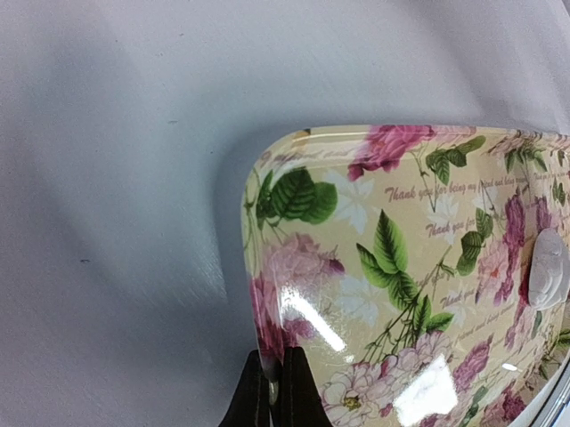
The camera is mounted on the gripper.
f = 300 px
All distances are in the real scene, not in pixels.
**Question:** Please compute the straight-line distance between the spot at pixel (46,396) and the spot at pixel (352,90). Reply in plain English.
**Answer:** The distance of the spot at pixel (46,396) from the spot at pixel (352,90) is about 163 mm.

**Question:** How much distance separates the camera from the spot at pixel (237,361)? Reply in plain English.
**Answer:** In this image, the depth of the spot at pixel (237,361) is roughly 95 mm.

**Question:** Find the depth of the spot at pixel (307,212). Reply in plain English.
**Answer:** From the look of it, the spot at pixel (307,212) is 97 mm from the camera.

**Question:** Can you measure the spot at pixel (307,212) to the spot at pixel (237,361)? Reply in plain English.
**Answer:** The distance separating the spot at pixel (307,212) and the spot at pixel (237,361) is roughly 57 mm.

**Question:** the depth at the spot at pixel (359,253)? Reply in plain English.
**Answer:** The spot at pixel (359,253) sits 104 mm from the camera.

